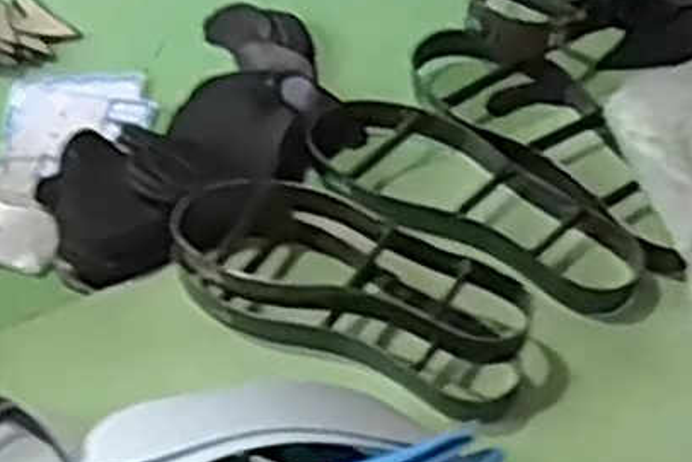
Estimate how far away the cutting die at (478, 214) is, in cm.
92.0
